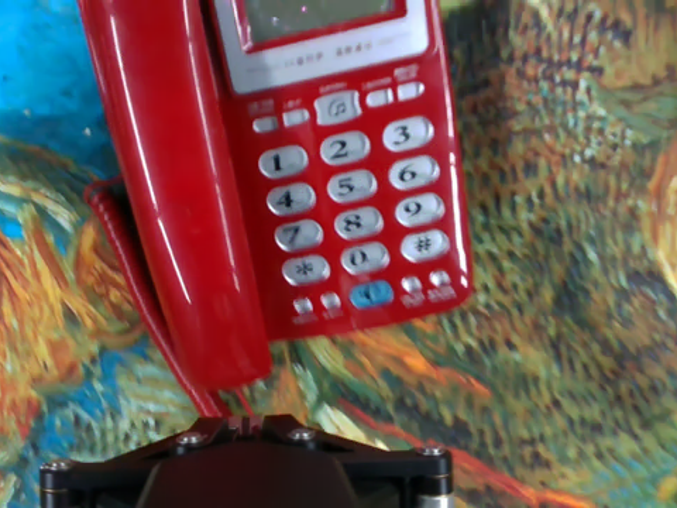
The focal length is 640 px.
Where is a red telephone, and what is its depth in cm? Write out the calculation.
Location: (278, 98)
Edge pixels: (129, 198), (458, 143)
Span in the image = √((458 - 129)² + (198 - 143)²) = 334 px
True span ≈ 15.9 cm
Depth = focal length · true span / span in the image = 640 · 15.9 / 334 = 30.5 cm
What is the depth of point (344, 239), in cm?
31.8
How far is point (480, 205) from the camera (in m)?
0.345
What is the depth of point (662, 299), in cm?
34.3
